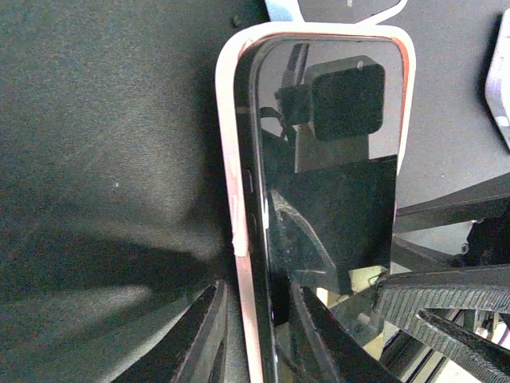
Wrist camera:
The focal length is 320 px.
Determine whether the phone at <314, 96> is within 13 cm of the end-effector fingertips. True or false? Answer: true
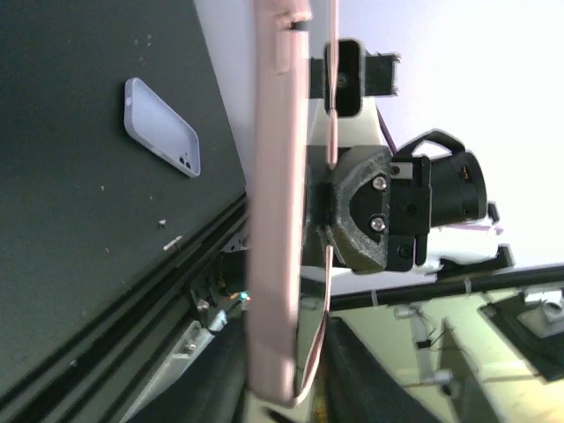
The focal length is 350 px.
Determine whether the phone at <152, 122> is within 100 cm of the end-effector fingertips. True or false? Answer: true
